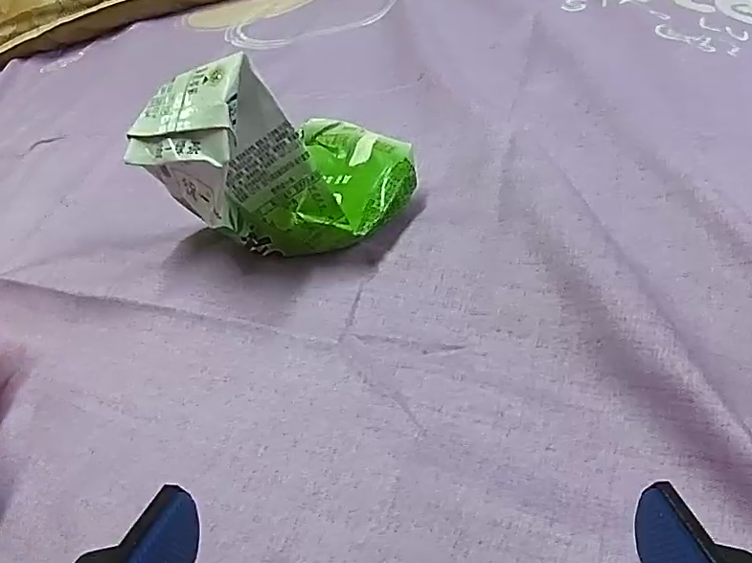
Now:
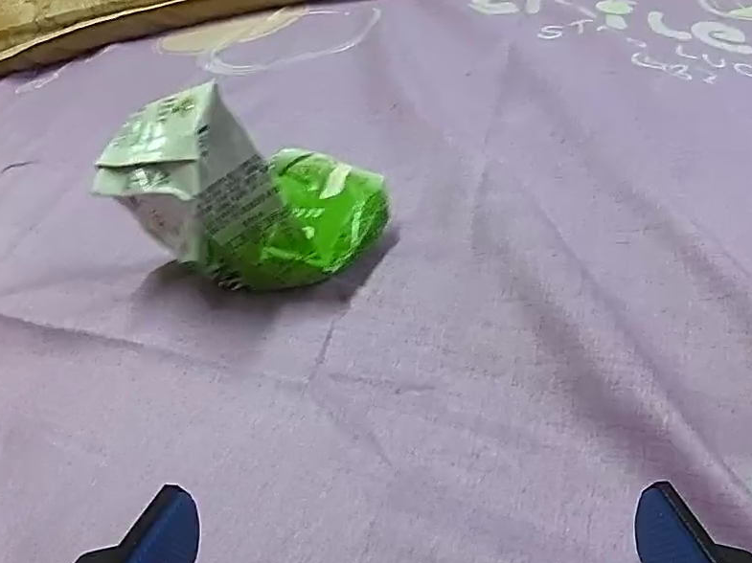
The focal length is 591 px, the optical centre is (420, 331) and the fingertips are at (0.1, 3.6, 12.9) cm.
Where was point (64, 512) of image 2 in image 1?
[95, 474]
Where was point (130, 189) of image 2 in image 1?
[161, 157]
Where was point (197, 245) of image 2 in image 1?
[227, 211]
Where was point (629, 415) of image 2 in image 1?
[652, 375]
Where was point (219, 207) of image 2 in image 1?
[249, 174]
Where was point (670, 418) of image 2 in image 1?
[691, 378]
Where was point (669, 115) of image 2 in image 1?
[692, 86]
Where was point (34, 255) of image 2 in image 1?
[65, 226]
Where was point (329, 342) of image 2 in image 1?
[357, 304]
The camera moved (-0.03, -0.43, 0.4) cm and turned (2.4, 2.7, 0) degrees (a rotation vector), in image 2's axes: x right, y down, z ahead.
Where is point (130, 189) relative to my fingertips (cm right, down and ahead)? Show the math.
Match in image 1: (161, 157)
Lens distortion: too large to triangulate
Depth by eye ~ 17.3 cm
Right of the camera ~ -9.5 cm
Down from the camera ~ -4.7 cm
Offset = (right, down, depth) - fingertips = (-9.5, -4.7, 17.3) - (0.1, 3.6, 12.9) = (-9.6, -8.3, 4.4) cm
Between the fingers? no
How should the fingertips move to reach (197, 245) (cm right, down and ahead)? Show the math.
Match in image 1: (227, 211)
Lens distortion: too large to triangulate
Depth by eye ~ 18.3 cm
Right of the camera ~ -7.3 cm
Down from the camera ~ -2.8 cm
Offset = (right, down, depth) - fingertips = (-7.3, -2.8, 18.3) - (0.1, 3.6, 12.9) = (-7.4, -6.4, 5.4) cm
Between the fingers? no
